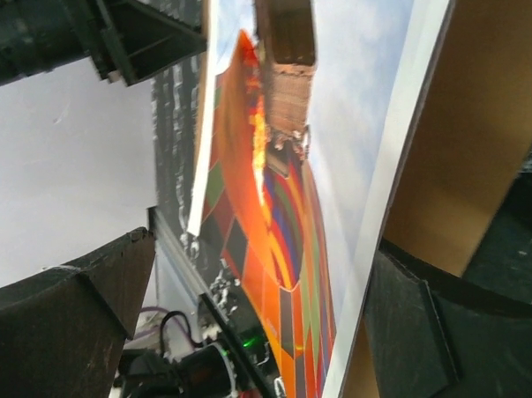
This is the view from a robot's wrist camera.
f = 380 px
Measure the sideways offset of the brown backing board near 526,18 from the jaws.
103 millimeters to the right.

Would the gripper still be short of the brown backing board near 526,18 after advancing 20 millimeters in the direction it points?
Yes.

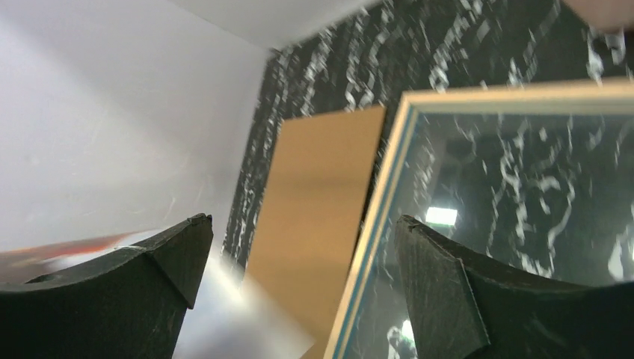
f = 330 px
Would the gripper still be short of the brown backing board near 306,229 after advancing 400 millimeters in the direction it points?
No.

